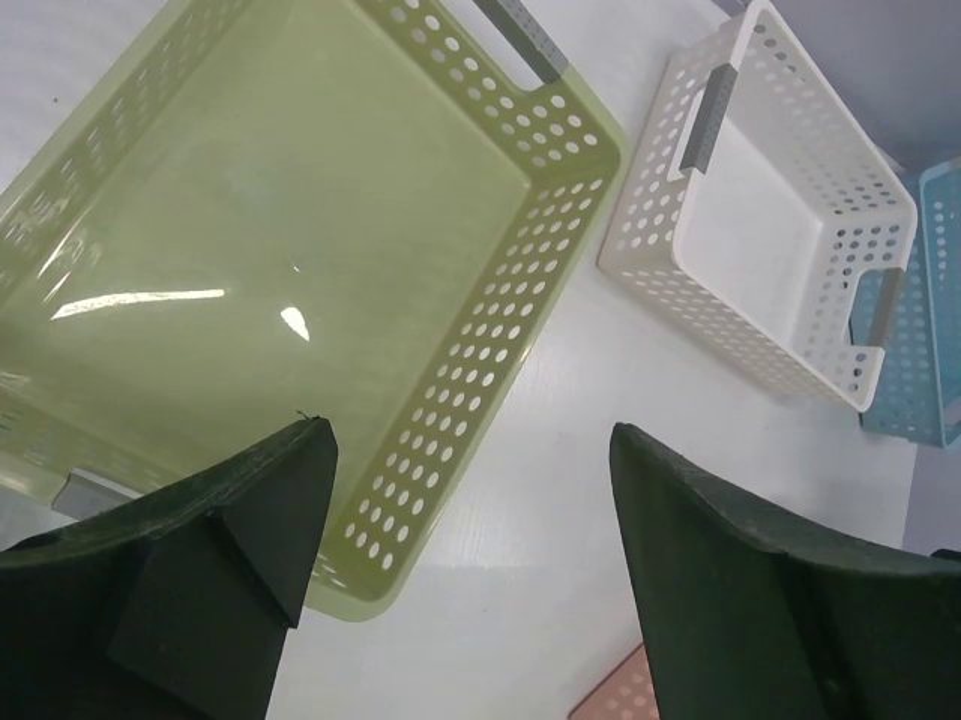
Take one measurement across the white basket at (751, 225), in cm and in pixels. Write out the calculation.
Real size ≈ 23.3 cm
Edge pixels: (723, 360), (825, 80)
Size in the image = √((825 − 723)² + (360 − 80)²) = 298 px
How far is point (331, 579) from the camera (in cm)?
27.5
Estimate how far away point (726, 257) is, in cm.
52.4
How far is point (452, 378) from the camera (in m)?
0.34
